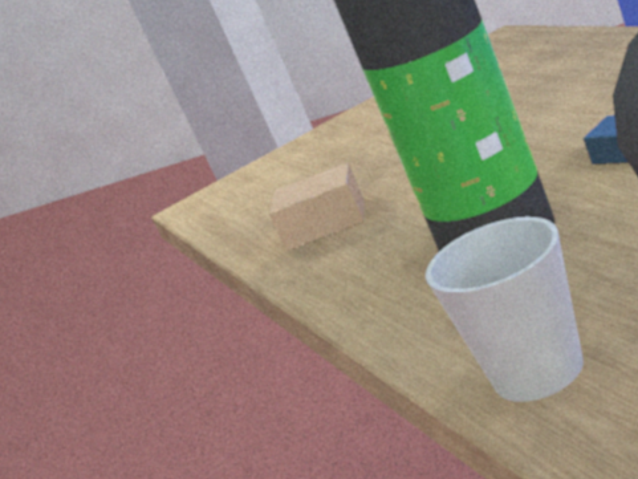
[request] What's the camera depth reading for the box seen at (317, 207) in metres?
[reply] roughly 0.87 metres
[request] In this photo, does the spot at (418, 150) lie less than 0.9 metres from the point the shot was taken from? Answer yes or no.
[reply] yes
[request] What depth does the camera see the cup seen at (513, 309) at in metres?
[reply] roughly 0.51 metres
